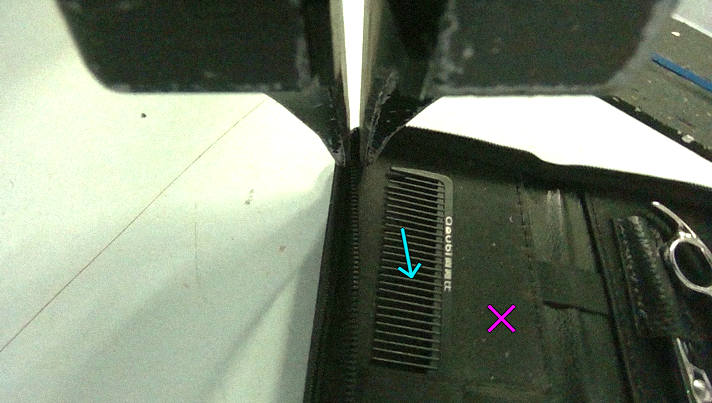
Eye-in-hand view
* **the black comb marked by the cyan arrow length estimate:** 80 mm.
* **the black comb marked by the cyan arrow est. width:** 26 mm.
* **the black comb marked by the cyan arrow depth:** 137 mm.
